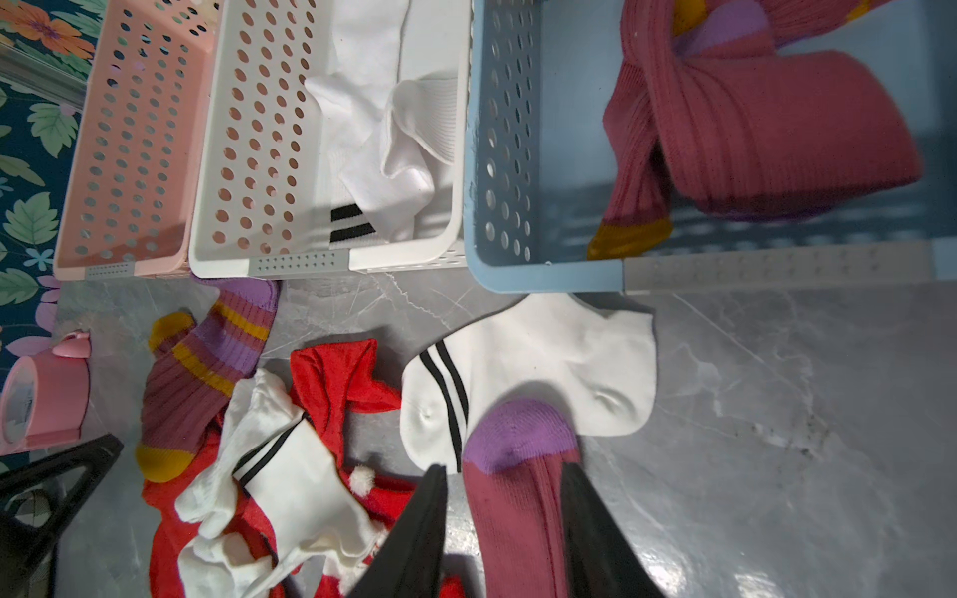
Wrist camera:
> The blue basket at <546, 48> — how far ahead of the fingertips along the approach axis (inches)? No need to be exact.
Close to 9 in.
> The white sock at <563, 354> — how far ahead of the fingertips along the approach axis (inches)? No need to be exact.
Close to 4 in.
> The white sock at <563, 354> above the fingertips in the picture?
Yes.
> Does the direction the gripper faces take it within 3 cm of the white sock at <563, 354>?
no
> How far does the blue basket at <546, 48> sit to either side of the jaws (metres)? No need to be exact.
Approximately 0.03 m to the right.
